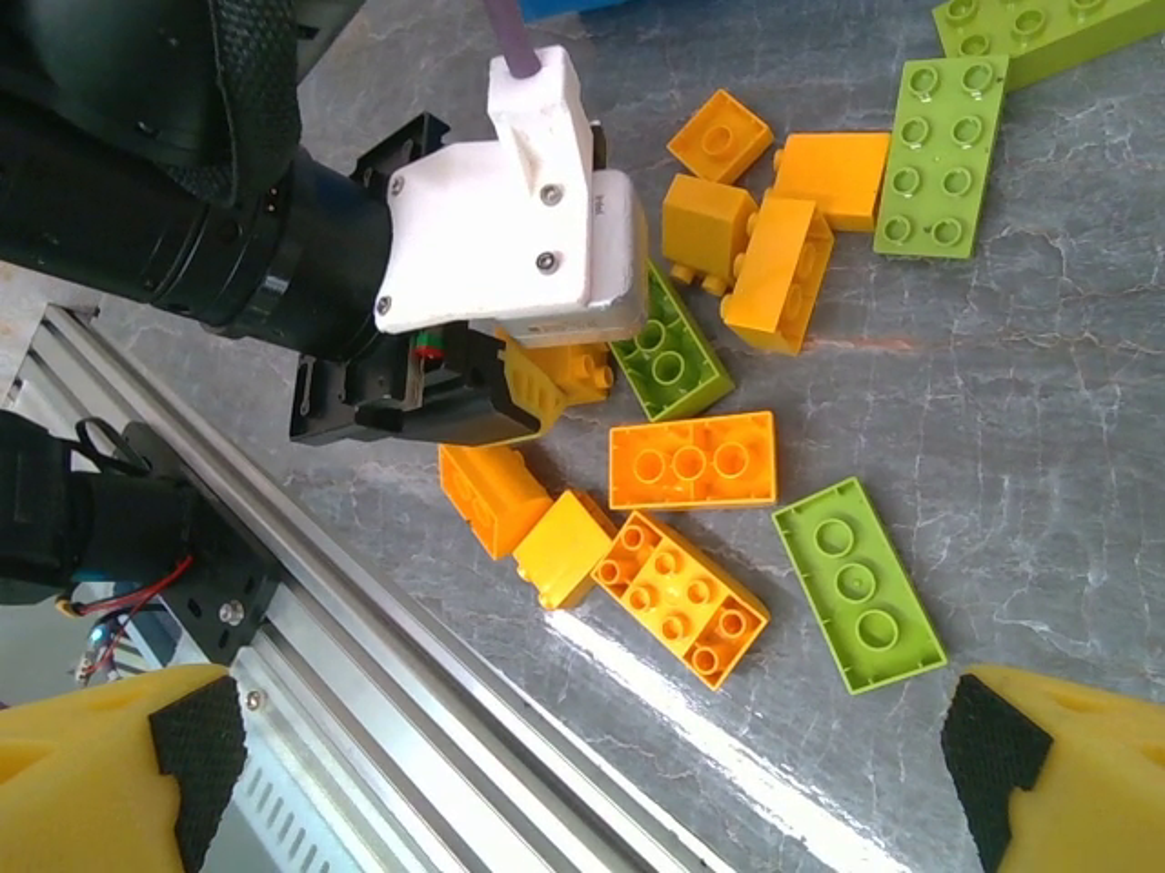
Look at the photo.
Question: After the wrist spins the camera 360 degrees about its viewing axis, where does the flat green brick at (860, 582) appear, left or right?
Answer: right

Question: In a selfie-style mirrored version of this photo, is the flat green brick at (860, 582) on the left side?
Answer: yes

